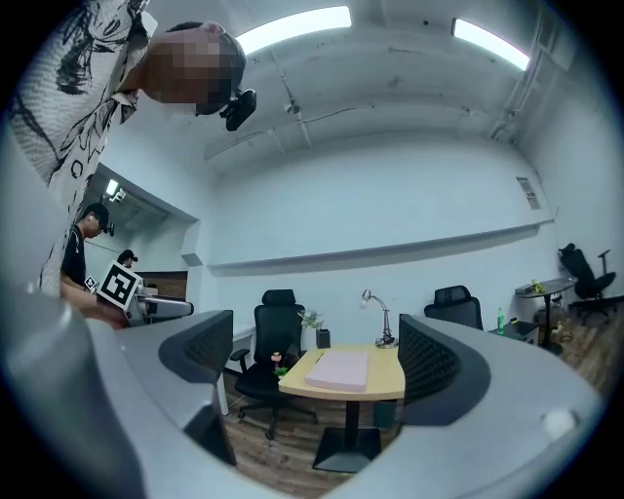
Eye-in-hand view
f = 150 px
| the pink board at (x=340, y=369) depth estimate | 52 cm |
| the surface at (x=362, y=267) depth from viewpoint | 141 cm |
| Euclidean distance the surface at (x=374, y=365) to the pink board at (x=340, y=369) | 20 cm |
